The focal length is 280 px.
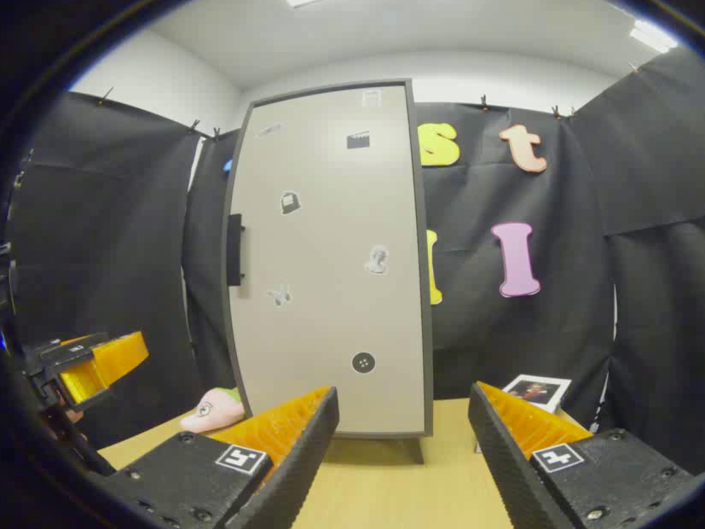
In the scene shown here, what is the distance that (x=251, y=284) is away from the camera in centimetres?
47.8

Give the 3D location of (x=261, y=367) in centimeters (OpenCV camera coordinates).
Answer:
(-17.9, 21.3, 46.3)

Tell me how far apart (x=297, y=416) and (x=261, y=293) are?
1.279 ft

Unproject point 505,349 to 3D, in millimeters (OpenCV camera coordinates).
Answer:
(513, 325, 775)

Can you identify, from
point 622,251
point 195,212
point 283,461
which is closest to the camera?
point 283,461

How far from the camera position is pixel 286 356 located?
451 millimetres

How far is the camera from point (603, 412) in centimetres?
56.8

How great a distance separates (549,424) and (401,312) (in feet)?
1.105

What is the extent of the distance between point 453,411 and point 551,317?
1.627 ft

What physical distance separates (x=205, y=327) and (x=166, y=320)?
18.4 centimetres

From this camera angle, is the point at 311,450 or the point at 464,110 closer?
the point at 311,450

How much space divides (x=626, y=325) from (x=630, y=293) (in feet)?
0.434

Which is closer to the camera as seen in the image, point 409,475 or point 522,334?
point 409,475

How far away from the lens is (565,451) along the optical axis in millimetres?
47

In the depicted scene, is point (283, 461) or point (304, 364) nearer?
point (283, 461)

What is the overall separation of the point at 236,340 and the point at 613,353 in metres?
1.204

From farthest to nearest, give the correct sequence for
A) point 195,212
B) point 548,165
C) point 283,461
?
point 195,212
point 548,165
point 283,461

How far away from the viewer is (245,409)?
1.546 feet

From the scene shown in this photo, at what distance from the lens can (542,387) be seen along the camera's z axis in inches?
18.63

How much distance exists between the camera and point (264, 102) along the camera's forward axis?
1.734 feet

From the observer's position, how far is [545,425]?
0.235ft

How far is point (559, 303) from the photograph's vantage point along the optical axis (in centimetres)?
72.7

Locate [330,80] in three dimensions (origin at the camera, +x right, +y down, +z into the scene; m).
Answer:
(-0.200, -1.295, 1.338)
